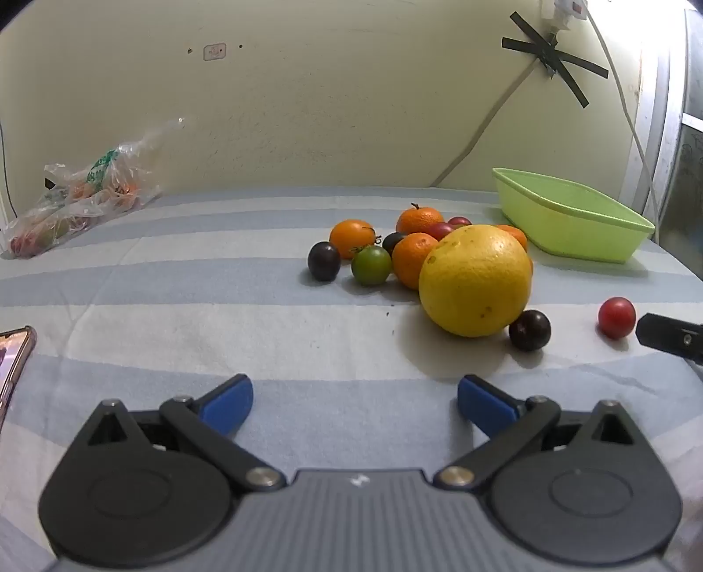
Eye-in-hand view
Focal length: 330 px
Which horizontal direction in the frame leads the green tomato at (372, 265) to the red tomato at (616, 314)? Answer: right
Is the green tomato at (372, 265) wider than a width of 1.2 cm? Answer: Yes.
